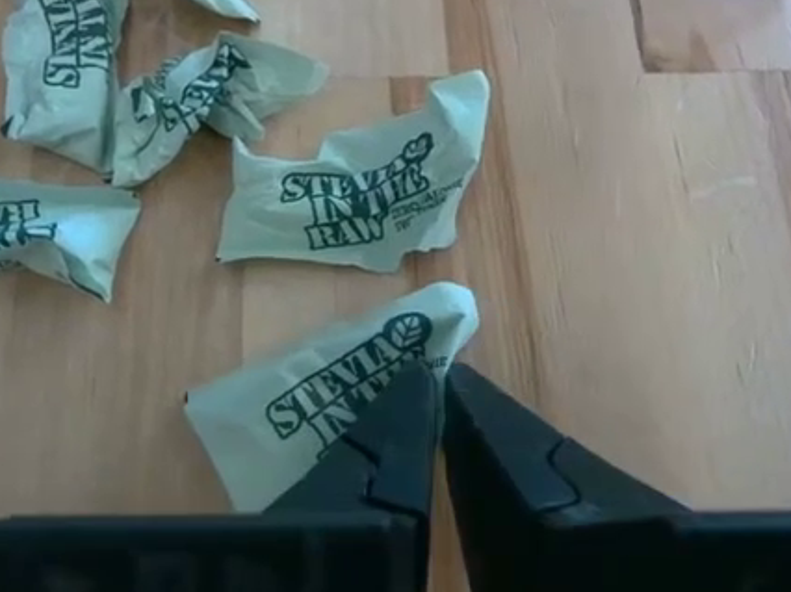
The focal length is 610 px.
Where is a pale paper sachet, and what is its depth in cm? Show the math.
Pixel: (277, 409)
Opposite edges: (209, 457), (466, 340)
Size in the image = √((466 − 209)² + (457 − 340)²) = 282 px
Actual size ≈ 5.0 cm
Depth = focal length × actual size ÷ size in the image = 610 × 5.0 ÷ 282 = 10.8 cm
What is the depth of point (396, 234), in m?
0.115
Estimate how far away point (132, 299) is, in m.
0.114
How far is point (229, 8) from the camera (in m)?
0.127
